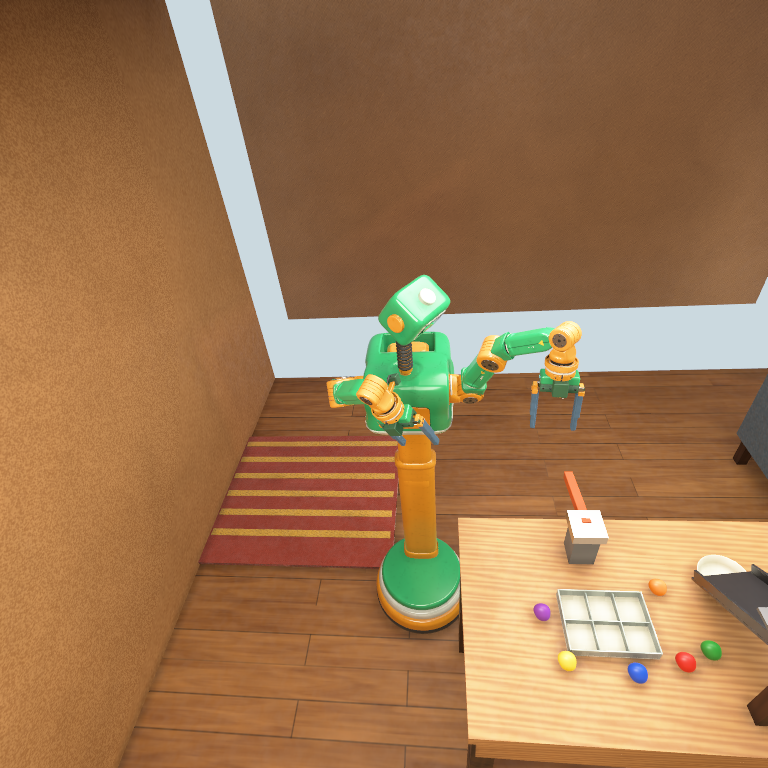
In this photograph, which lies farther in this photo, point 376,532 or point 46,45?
point 376,532

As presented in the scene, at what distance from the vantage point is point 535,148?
3.307 meters

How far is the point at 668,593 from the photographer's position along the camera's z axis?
4.338 feet

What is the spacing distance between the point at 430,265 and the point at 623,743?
10.972 ft

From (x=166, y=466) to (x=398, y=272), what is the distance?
2.460 metres

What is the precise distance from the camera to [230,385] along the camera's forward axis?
2.893 metres

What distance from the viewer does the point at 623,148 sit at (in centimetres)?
326.5

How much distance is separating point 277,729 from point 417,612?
69.8 cm

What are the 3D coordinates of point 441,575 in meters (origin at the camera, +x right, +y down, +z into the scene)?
(0.253, 0.842, 2.118)

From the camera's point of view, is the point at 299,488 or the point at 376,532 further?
the point at 299,488

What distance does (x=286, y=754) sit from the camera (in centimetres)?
182.7

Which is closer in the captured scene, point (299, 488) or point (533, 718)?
point (533, 718)

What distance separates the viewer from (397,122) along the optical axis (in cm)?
327.2

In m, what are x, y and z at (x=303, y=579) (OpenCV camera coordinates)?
(-0.397, 0.964, 2.376)

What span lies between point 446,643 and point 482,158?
3.023 meters

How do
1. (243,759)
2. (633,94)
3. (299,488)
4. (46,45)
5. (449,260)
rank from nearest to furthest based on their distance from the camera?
(46,45) → (243,759) → (299,488) → (633,94) → (449,260)

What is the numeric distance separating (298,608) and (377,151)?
2.946 metres

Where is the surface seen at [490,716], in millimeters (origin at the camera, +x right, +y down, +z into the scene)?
(251, 785, 1137)

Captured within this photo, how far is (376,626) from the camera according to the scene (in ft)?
7.114

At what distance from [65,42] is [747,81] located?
3.659 meters

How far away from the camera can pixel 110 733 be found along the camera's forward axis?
180.5 centimetres

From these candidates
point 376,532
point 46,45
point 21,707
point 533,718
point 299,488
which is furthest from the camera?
point 299,488

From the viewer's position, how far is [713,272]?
376.4cm
